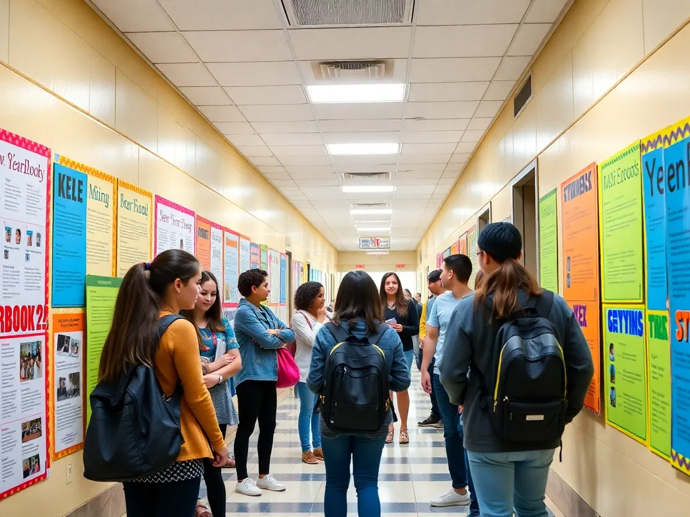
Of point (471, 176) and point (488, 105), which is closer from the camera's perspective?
point (488, 105)

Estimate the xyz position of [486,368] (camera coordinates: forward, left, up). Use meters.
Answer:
(2.21, -0.52, -0.40)

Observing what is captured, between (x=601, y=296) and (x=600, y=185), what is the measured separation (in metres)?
0.59

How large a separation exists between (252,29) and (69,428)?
109 inches

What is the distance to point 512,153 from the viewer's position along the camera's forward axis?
5464mm

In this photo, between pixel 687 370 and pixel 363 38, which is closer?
pixel 687 370

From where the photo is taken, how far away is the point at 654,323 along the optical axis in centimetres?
255

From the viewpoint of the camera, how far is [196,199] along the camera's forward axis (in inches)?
229

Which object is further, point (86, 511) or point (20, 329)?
point (86, 511)

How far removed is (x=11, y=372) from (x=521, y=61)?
4.04m

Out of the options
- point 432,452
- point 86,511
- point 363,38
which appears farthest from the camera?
point 432,452

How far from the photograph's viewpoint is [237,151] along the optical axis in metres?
7.60

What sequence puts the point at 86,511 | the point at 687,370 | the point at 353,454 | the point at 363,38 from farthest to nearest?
the point at 363,38, the point at 86,511, the point at 353,454, the point at 687,370

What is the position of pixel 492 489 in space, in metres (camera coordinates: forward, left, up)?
(2.19, -0.54, -0.84)

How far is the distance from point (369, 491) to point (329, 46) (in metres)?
3.15

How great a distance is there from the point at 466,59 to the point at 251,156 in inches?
152

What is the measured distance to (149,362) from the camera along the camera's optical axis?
199 cm

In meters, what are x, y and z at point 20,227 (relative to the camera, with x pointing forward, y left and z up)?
(2.95, 1.57, 0.15)

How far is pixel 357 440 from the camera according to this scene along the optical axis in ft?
8.61

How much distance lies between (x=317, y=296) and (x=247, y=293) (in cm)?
66

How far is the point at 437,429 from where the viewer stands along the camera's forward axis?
21.1 feet

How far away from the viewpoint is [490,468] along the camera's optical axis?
219cm

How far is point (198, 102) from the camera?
5.68 m
